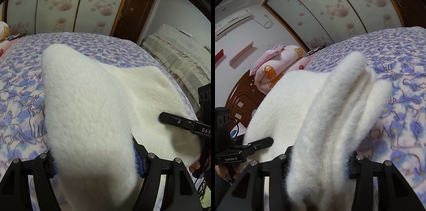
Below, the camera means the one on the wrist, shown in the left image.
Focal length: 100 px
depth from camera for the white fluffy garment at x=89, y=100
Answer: approximately 3.4 in
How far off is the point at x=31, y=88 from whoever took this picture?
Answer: approximately 12.2 in
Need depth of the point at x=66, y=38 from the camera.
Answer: approximately 28.9 in
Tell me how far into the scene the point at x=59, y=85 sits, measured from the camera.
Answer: approximately 3.6 in
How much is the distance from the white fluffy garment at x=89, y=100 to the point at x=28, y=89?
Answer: approximately 14.3 in
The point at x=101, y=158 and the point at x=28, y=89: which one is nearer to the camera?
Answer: the point at x=101, y=158
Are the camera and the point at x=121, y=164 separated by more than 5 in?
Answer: no
